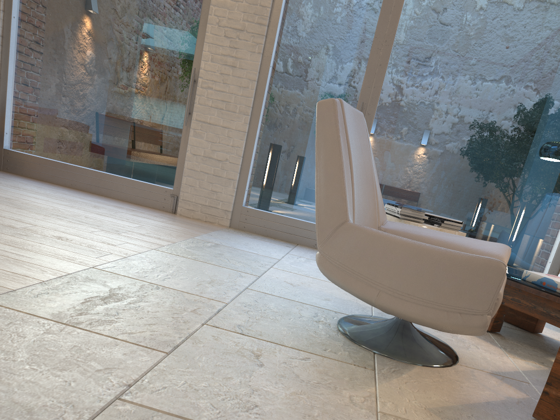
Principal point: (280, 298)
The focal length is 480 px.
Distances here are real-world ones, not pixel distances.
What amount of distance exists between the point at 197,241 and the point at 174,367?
2179mm

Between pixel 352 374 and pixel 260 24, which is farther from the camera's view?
pixel 260 24

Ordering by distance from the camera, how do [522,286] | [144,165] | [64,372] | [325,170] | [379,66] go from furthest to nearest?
[144,165] → [379,66] → [522,286] → [325,170] → [64,372]

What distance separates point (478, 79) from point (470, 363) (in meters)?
2.94

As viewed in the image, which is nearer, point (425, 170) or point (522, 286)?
point (522, 286)

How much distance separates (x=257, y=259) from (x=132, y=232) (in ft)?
2.95

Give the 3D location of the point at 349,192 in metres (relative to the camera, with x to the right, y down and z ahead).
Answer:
(0.30, -0.45, 2.02)

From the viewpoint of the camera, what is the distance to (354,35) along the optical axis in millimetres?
4115

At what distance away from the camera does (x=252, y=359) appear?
1678mm

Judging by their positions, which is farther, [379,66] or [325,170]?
[379,66]

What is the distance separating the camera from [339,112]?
202 centimetres

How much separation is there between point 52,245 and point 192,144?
90.0 inches

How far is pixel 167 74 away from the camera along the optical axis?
4461mm

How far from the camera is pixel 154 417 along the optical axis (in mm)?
1195

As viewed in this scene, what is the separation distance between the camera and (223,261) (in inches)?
123

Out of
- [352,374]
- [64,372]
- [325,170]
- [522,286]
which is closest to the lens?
[64,372]

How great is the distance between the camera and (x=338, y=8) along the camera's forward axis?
4091 millimetres

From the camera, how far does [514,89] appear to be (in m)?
4.00

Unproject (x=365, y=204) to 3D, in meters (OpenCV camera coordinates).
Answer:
(0.41, -0.45, 2.29)

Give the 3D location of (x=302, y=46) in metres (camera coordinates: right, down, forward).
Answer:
(0.20, -2.22, 4.21)

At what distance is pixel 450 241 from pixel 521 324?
1098 millimetres

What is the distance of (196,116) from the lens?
4.41 metres

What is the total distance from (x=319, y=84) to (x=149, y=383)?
12.1ft
